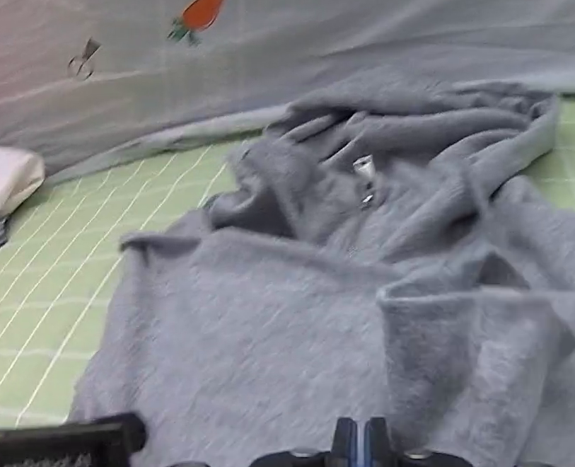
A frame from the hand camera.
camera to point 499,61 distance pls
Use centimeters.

roughly 41.9 cm

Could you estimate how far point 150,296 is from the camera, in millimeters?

roughly 282 mm

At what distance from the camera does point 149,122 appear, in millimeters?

roughly 527 mm

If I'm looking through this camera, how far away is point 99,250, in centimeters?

roughly 39.0 cm

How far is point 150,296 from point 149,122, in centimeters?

roughly 29.5 cm

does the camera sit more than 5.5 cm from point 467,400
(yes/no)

yes

